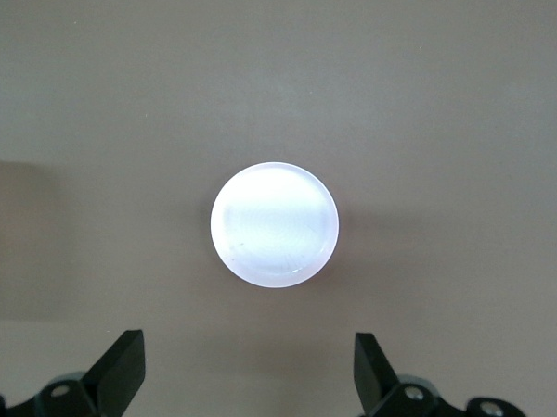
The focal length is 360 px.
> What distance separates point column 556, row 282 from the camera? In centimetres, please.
Maybe 52.8 cm.
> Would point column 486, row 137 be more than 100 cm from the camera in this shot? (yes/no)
No.
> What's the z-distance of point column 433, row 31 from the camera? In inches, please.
19.2 in or so.
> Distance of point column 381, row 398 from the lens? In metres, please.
The depth is 0.113 m.
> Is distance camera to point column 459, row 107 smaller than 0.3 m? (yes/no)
No.
